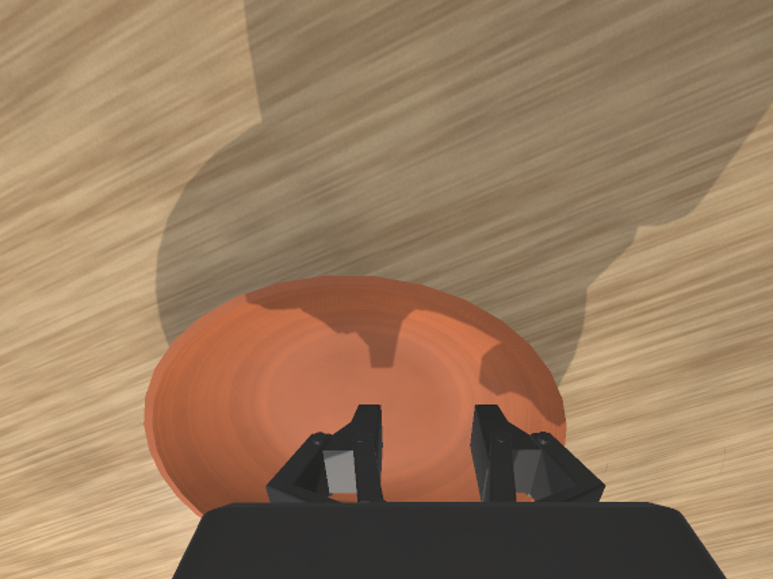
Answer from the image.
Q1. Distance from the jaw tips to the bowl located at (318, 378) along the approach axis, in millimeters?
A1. 22 mm

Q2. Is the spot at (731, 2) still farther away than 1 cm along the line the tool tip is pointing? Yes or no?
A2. Yes

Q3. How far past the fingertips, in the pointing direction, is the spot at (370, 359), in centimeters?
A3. 2.2 cm

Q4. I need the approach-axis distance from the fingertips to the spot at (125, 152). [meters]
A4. 0.024 m

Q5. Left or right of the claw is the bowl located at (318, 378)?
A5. Left

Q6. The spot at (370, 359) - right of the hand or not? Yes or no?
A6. No

